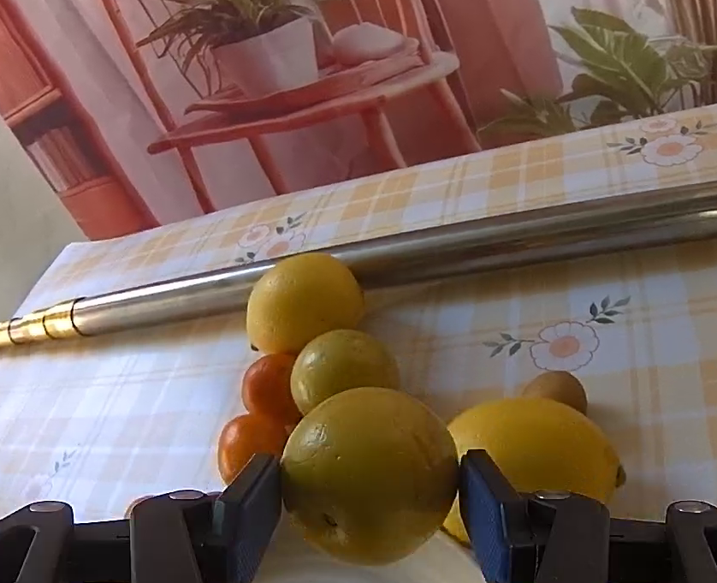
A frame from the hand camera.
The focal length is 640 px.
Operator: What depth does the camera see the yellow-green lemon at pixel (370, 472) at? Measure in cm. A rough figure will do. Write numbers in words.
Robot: thirteen centimetres
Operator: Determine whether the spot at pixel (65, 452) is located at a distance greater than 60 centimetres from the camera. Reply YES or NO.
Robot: NO
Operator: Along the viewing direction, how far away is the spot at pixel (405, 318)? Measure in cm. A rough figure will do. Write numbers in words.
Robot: thirty-three centimetres
